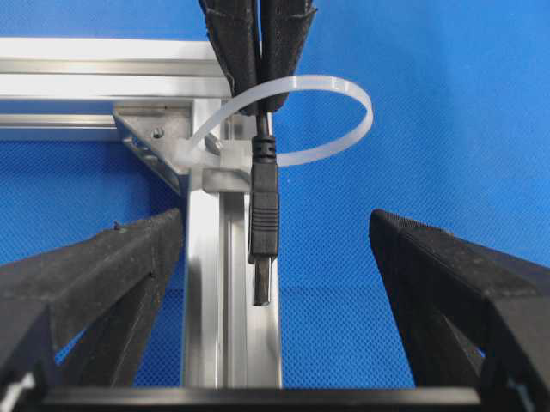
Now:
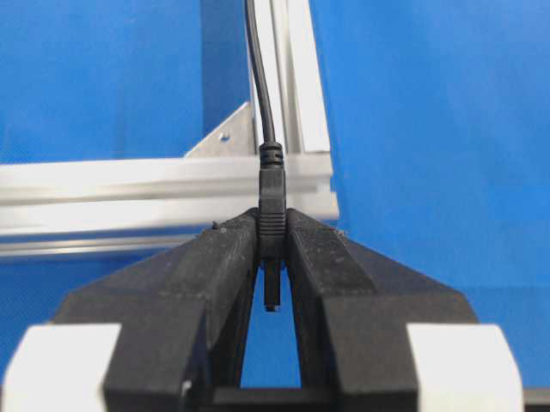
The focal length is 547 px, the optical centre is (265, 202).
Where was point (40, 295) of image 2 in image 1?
out of view
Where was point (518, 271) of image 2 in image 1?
out of view
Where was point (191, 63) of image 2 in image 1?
out of view
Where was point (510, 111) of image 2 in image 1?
out of view
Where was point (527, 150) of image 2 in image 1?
out of view
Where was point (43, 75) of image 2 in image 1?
out of view
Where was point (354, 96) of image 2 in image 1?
out of view
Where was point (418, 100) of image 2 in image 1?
out of view
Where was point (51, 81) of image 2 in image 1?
out of view
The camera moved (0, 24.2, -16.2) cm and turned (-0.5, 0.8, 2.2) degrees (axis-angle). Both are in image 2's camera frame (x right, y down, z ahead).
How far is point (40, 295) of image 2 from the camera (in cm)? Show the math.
In image 1: out of view, so can't triangulate
Depth ≈ 22.1 cm
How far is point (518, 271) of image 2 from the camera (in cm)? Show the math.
In image 1: out of view, so can't triangulate
Depth ≈ 23.9 cm
